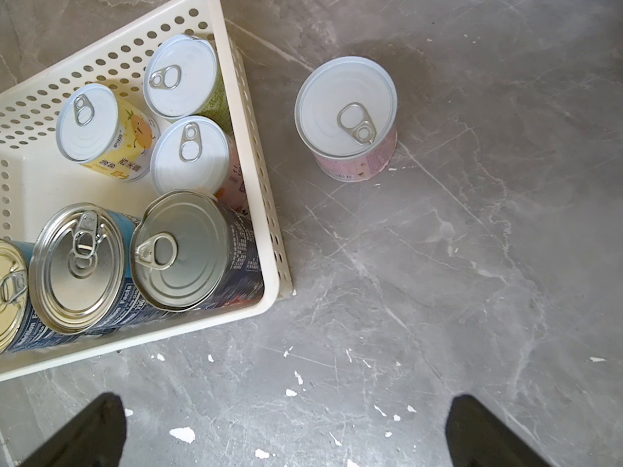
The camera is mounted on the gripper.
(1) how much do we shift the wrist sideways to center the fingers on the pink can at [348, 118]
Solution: 52 millimeters to the right
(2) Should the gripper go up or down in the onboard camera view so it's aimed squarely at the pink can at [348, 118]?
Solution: up
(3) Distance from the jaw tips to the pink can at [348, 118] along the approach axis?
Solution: 196 millimeters
